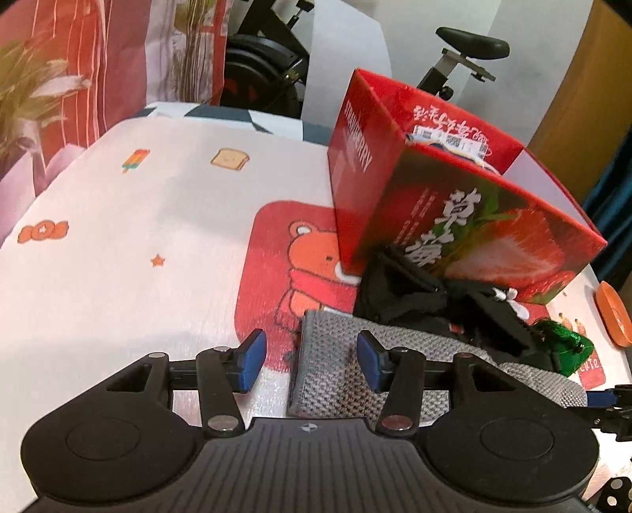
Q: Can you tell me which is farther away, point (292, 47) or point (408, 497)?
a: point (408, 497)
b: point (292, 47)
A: b
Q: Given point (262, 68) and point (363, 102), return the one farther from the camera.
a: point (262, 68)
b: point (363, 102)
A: a
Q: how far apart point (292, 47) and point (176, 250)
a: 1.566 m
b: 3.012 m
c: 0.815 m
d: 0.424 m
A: c
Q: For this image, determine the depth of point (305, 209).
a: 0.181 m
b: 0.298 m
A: b
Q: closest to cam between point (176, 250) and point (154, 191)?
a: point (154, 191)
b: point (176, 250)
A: b
